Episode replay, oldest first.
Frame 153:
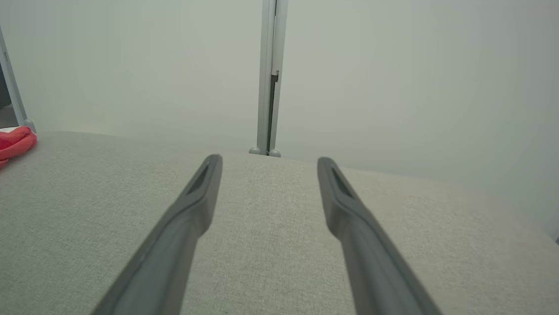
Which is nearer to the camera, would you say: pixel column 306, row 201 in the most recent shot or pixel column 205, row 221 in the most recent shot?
Looks like pixel column 205, row 221 in the most recent shot.
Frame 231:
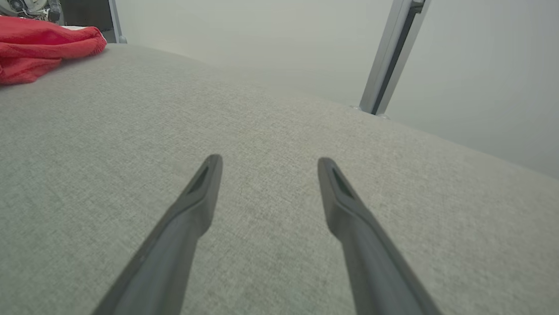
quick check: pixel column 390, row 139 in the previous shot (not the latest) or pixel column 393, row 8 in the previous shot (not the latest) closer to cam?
Pixel column 393, row 8 in the previous shot (not the latest) is closer.
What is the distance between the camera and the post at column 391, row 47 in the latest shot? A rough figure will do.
About 0.53 meters.
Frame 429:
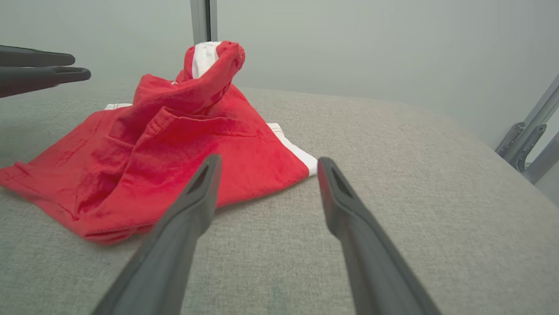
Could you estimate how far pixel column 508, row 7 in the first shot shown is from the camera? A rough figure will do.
I'd estimate 0.56 meters.
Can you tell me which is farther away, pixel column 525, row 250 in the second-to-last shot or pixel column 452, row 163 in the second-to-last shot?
Pixel column 452, row 163 in the second-to-last shot is farther.
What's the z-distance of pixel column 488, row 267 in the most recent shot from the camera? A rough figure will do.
I'd estimate 0.19 meters.
